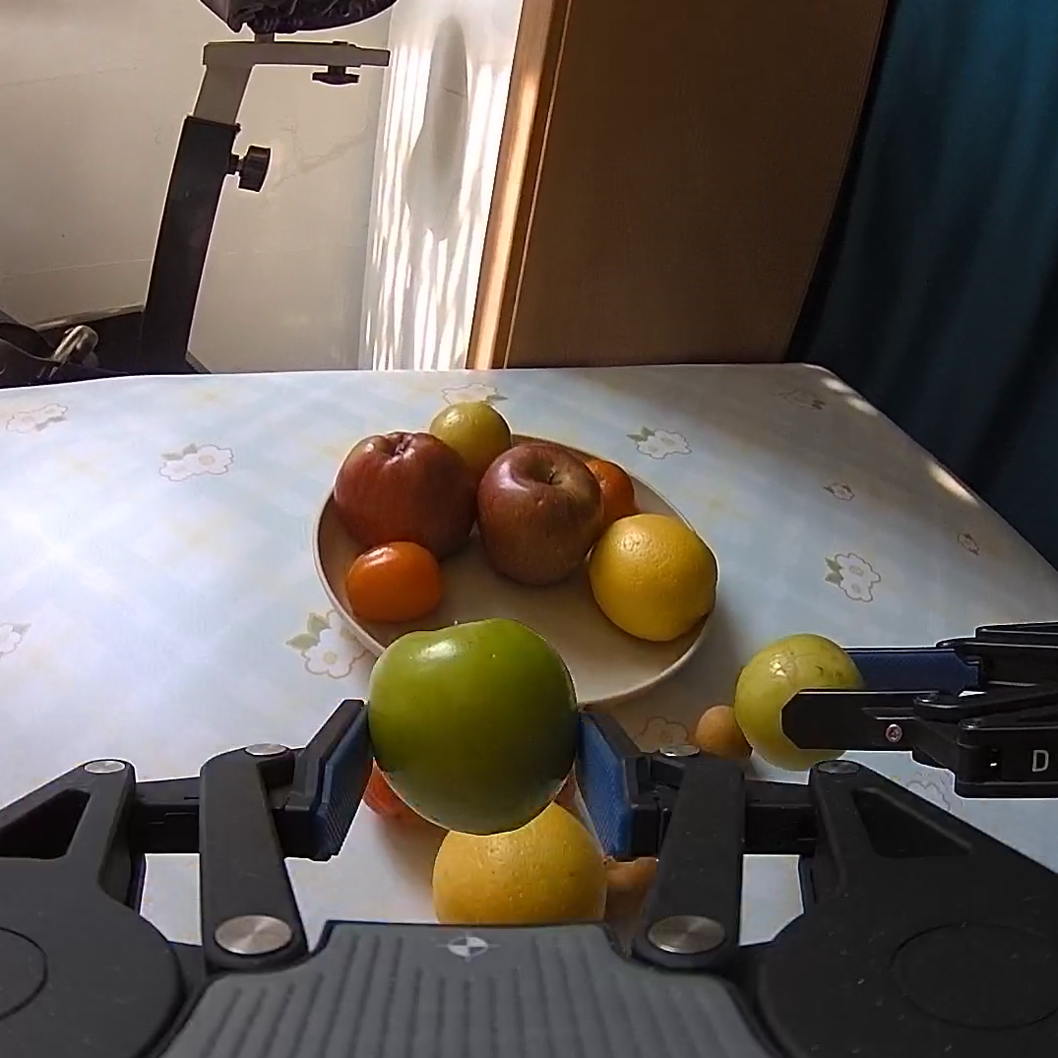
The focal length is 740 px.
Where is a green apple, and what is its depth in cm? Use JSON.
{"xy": [469, 706], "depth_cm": 13.1}
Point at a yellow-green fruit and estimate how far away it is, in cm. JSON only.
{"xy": [803, 661], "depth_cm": 21.9}
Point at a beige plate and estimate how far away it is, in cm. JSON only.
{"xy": [611, 666], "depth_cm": 32.7}
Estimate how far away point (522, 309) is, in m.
0.57
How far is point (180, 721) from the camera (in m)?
0.28
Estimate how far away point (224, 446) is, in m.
0.43
